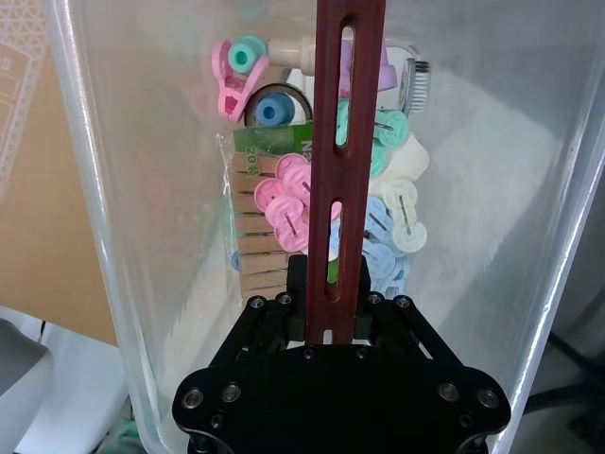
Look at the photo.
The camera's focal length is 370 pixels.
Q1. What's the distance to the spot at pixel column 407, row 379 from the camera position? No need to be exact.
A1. 4 in.

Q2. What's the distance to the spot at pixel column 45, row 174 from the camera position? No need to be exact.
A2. 16 in.

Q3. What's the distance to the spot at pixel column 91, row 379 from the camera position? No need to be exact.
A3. 31 in.

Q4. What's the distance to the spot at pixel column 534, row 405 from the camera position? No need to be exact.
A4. 46 in.

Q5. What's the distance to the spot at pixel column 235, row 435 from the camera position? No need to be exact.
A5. 4 in.

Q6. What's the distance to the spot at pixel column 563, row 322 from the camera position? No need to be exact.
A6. 49 in.

